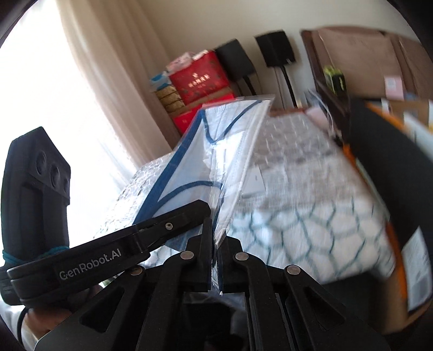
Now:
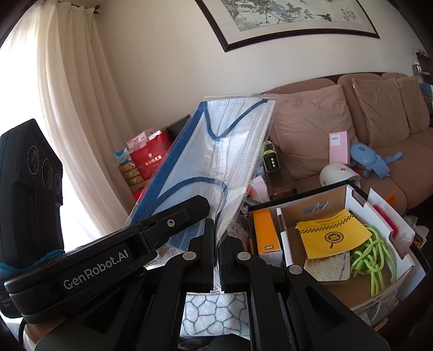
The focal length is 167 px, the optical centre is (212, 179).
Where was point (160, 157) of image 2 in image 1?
[206, 76]
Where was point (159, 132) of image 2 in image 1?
[206, 51]
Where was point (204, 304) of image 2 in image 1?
[337, 217]
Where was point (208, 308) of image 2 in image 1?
[344, 222]
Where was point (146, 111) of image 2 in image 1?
[185, 42]
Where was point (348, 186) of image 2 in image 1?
out of view
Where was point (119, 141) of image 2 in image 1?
[155, 69]
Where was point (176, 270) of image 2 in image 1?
on the gripper
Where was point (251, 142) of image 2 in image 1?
moved
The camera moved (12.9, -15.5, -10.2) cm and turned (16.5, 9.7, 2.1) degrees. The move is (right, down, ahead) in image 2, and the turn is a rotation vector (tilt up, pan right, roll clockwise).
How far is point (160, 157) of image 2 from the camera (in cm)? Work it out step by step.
In image 1: (206, 76)
Lens distortion: too large to triangulate
Estimated depth: about 92.0 cm
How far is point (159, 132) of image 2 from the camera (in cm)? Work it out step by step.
In image 1: (206, 51)
Lens distortion: too large to triangulate
Estimated depth: about 89.2 cm
